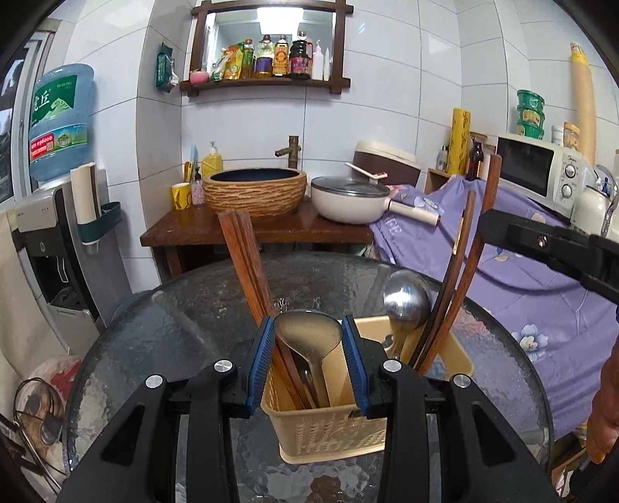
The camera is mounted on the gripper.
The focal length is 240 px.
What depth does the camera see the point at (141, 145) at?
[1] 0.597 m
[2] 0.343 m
1
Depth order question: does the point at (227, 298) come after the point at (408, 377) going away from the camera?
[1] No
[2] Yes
2
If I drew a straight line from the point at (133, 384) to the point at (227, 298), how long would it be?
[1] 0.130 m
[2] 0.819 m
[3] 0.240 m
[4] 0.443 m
3
